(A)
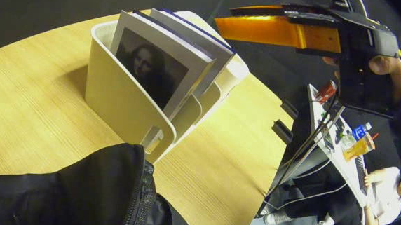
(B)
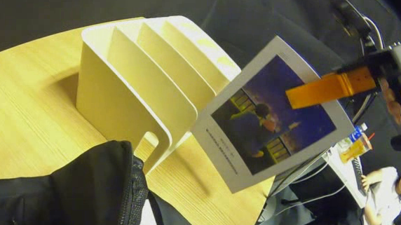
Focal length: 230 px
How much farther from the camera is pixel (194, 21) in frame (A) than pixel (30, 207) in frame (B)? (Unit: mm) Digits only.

331

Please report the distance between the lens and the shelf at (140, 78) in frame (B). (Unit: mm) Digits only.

391

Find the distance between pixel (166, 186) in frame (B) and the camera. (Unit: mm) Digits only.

389

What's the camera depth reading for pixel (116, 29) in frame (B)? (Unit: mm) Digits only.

363

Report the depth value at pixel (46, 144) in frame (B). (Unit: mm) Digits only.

317

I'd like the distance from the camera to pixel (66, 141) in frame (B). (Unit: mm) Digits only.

343

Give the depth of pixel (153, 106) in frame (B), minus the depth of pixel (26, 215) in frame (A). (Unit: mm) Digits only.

207

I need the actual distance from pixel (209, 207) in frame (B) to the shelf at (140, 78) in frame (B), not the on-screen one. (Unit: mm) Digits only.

305

